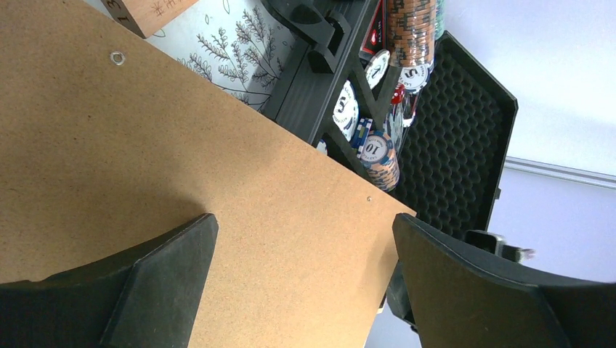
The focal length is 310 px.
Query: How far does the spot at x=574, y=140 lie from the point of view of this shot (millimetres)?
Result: 707 millimetres
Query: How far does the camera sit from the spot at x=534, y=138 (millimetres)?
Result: 765 millimetres
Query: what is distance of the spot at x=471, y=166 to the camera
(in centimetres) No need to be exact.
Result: 47 centimetres
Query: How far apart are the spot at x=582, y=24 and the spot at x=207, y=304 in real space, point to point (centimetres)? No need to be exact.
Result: 59 centimetres
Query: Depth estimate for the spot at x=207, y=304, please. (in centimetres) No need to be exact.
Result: 16 centimetres
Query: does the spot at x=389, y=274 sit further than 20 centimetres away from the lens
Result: yes
